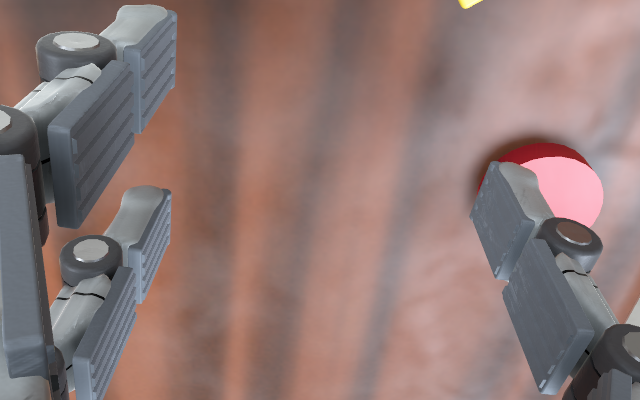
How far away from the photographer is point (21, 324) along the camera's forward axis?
0.184 ft

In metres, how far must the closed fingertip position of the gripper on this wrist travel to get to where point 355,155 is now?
0.052

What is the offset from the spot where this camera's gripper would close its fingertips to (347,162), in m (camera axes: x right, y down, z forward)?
(0.007, -0.011, 0.051)

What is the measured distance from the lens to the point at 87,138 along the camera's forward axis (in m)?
0.093

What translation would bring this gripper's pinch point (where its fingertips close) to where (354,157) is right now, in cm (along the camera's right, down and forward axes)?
(1.0, -1.3, 4.9)

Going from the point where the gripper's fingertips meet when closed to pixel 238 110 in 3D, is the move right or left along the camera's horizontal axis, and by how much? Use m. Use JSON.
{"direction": "left", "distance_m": 0.031}

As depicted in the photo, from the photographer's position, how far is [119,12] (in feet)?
0.439

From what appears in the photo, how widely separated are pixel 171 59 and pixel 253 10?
0.139ft

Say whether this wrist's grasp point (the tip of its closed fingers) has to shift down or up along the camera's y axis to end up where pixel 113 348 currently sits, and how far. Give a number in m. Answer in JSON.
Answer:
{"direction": "down", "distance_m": 0.037}

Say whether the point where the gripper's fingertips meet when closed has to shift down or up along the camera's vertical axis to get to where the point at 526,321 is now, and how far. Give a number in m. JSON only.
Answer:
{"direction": "down", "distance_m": 0.030}

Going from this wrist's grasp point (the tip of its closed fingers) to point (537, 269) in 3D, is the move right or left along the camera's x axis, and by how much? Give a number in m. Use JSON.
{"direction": "right", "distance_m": 0.046}

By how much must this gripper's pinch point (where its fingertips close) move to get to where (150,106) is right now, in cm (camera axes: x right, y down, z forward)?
(-4.2, -1.9, -2.3)

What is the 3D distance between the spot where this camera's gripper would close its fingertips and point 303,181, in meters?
0.056

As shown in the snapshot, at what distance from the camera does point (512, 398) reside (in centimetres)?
27.7

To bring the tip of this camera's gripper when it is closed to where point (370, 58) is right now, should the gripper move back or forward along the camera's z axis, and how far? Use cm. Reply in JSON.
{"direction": "forward", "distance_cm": 2.9}

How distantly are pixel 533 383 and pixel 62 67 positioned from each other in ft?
0.817

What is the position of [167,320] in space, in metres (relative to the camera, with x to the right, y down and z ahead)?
(-0.067, 0.053, 0.251)

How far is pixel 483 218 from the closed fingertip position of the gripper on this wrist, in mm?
46

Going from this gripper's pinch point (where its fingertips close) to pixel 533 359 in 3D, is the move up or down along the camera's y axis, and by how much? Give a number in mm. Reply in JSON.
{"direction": "down", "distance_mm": 37}

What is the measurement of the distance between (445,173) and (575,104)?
0.049 metres
